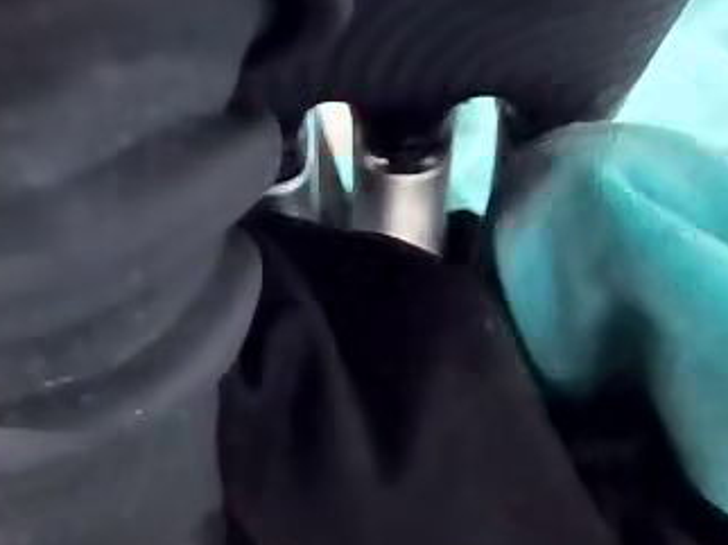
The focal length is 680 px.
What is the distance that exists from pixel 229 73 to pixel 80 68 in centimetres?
1.5

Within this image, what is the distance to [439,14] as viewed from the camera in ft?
0.248

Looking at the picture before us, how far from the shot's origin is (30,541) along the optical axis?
2.48 inches

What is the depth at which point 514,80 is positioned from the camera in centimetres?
7.5

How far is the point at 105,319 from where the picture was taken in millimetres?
66

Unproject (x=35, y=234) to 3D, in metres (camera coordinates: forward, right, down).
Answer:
(0.058, -0.027, -0.003)

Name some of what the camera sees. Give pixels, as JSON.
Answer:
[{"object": "black cloth", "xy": [453, 543]}]

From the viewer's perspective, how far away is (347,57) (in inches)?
3.05

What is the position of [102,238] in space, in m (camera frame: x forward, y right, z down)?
(0.061, -0.023, -0.003)

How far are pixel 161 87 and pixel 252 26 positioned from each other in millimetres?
10

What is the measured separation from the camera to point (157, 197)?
0.205 feet

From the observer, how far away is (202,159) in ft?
0.213

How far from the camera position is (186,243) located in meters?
0.067
